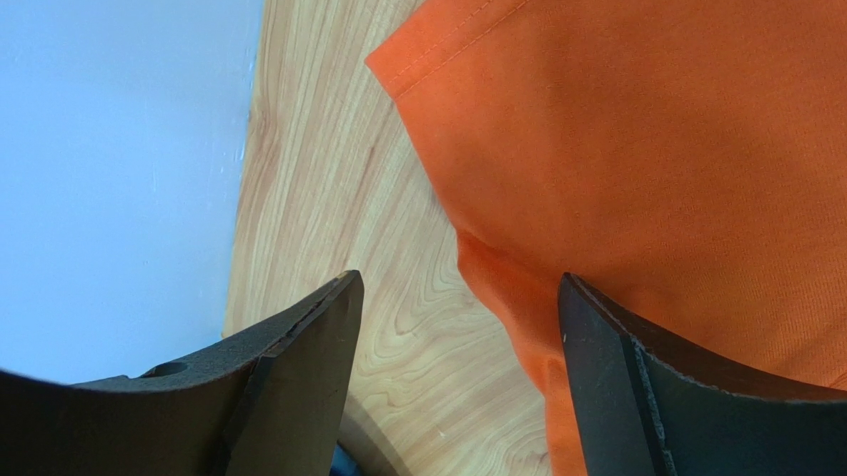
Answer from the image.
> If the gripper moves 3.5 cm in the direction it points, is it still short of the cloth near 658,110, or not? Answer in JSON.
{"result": false}
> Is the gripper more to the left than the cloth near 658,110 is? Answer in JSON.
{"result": true}
